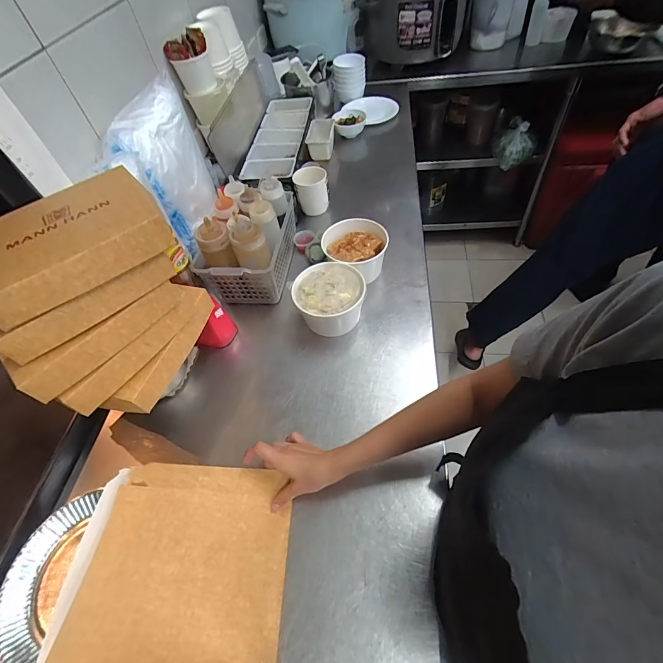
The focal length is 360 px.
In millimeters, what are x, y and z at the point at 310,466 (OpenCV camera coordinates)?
(-29, 186, 495)

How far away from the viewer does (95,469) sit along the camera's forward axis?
1.967ft

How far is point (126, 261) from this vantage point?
42.2 centimetres

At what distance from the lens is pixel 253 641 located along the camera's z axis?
43.8 centimetres

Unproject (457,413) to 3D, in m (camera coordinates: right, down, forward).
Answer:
(0.154, 0.100, 0.441)

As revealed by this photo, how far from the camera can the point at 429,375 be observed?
62.2cm

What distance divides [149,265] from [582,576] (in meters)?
0.49

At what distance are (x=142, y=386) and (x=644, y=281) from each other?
542mm

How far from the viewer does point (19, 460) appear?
57.9cm

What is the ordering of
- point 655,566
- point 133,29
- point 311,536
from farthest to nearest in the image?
point 133,29 > point 311,536 > point 655,566

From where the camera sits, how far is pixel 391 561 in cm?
47.7

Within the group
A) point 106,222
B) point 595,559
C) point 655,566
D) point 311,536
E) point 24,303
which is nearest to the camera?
point 655,566

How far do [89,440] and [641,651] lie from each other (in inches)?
28.22

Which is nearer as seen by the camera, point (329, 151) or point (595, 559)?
point (595, 559)

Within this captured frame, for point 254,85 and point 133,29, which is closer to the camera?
point 133,29

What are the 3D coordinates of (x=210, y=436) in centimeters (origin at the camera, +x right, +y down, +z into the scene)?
(-21.0, 18.2, 62.3)

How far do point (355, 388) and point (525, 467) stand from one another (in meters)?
0.40

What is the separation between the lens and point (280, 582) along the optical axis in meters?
0.47

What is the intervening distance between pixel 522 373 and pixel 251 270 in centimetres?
48.6

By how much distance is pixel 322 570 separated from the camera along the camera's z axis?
0.48m

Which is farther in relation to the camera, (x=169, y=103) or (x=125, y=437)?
(x=169, y=103)

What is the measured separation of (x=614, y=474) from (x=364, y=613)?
39.4 centimetres

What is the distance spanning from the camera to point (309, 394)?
0.63 metres
